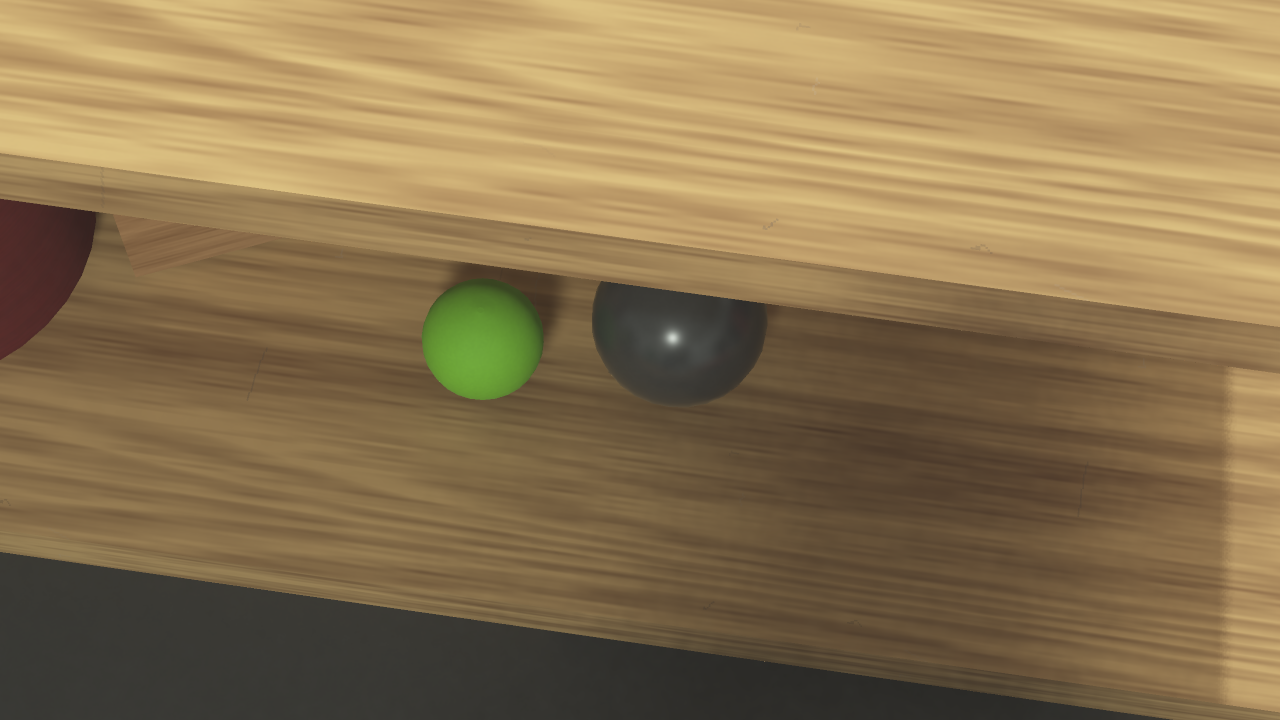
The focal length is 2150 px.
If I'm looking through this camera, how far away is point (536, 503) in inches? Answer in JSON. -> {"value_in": 19.2}
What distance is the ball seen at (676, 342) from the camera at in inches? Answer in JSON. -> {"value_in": 18.4}
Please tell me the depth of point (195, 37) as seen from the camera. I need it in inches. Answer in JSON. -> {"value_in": 13.5}
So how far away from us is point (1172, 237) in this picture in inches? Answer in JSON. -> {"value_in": 13.1}
